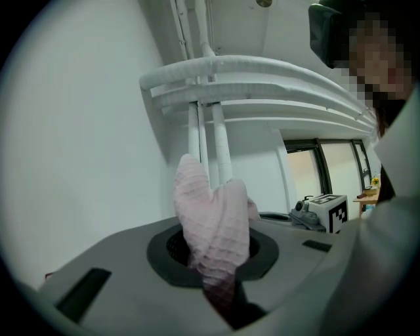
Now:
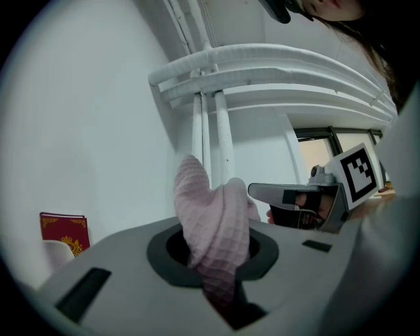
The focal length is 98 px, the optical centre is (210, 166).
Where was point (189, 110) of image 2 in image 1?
[180, 118]
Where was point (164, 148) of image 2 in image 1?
[156, 163]
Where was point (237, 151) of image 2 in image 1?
[231, 166]
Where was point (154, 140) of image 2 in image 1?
[146, 156]
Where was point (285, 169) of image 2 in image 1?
[275, 183]
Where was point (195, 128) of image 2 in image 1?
[193, 145]
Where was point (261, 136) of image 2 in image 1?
[255, 151]
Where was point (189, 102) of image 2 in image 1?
[182, 110]
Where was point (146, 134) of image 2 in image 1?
[137, 150]
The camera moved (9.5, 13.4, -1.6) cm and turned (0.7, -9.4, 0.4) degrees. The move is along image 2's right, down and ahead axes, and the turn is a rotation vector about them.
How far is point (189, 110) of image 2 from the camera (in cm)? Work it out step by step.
In image 1: (180, 118)
Lens distortion: too large to triangulate
Depth by eye ≈ 101.5 cm
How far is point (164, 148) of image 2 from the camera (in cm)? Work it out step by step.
In image 1: (156, 163)
Lens distortion: small
Corrected for the turn = (156, 163) rotated by (-0.7, 9.4, -0.4) degrees = (175, 165)
Parallax in y = 165 − 148 = 17 px
Pixels from centre = 165 − 166 = -1 px
Depth = (focal length × move down − pixels from centre × move ahead) ÷ parallax = (98 × 13.4 − (-1) × (-1.6)) ÷ 17 = (1313.2 − 1.6) ÷ 17 = 1311.6 ÷ 17 = 77.2 cm
